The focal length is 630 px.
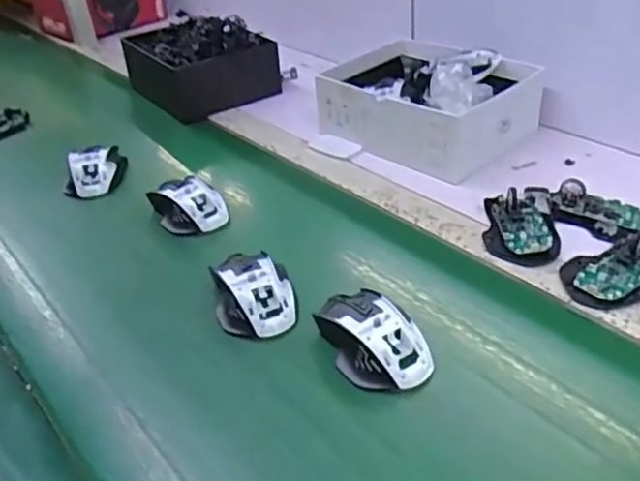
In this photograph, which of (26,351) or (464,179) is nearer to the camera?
(26,351)

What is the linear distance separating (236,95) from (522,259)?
54.4 centimetres

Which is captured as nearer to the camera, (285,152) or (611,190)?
(611,190)

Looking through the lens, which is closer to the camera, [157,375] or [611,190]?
[157,375]

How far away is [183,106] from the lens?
3.066 ft

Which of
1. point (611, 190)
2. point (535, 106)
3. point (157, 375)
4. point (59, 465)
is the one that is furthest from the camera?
point (535, 106)

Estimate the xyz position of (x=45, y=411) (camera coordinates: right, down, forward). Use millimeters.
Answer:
(-230, 143, 524)

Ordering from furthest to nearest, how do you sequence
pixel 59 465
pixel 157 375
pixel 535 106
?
pixel 535 106 → pixel 157 375 → pixel 59 465

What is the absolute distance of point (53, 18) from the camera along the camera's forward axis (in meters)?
1.407

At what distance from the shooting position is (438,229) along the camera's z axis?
0.675 m

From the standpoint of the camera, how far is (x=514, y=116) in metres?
0.798

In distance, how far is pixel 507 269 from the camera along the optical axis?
614 millimetres

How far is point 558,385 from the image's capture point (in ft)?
1.604

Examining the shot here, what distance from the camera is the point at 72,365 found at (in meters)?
0.562

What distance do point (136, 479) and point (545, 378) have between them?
1.044 feet

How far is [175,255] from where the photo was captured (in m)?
0.686

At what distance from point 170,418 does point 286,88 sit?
670 millimetres

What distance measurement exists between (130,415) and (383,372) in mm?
207

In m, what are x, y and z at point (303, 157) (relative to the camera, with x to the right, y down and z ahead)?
(-0.022, -0.111, 0.843)

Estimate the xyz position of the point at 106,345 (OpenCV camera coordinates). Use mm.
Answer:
(-200, 99, 587)

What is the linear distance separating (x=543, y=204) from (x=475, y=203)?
72mm

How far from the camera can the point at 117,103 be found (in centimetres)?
142.1

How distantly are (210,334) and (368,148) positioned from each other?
368mm
